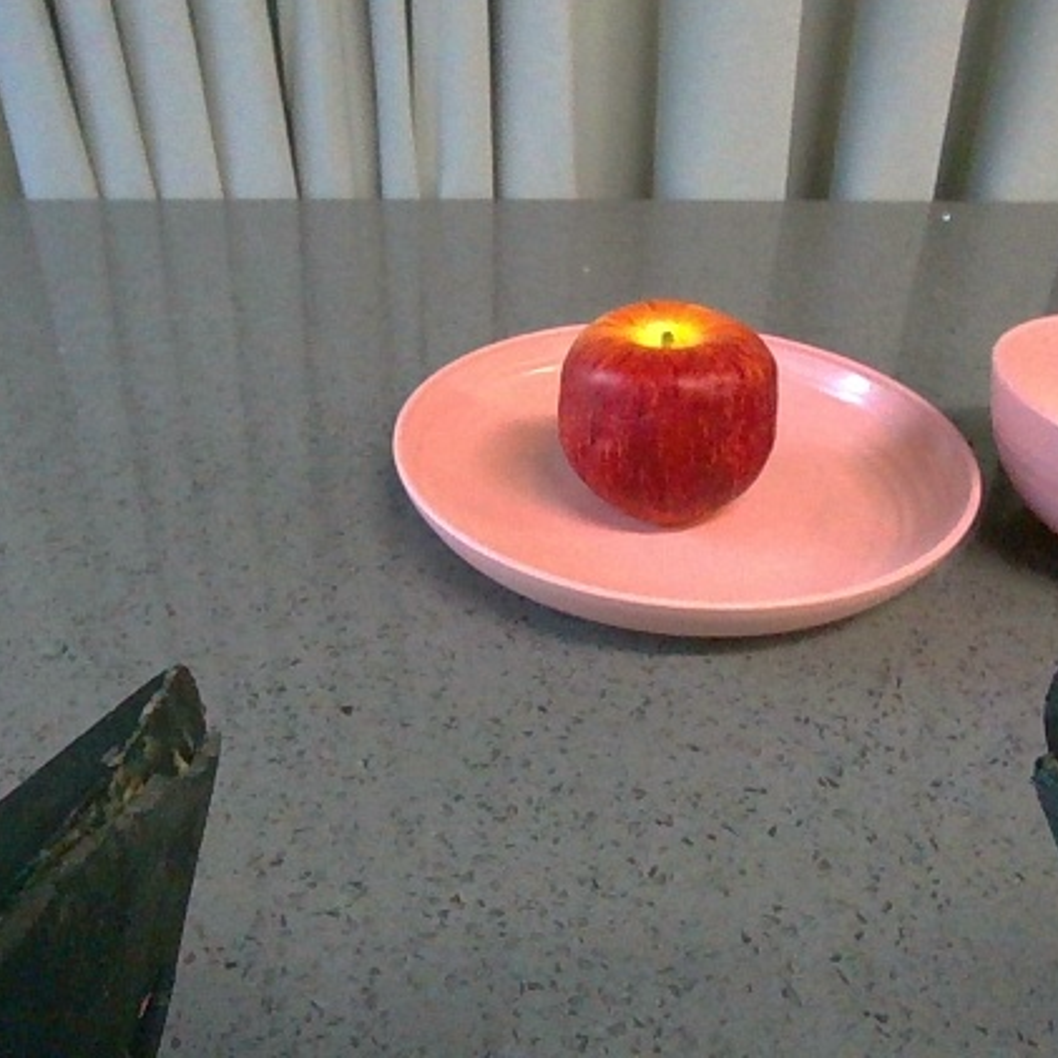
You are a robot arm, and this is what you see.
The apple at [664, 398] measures 7 cm across.
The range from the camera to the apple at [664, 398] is 30 cm.
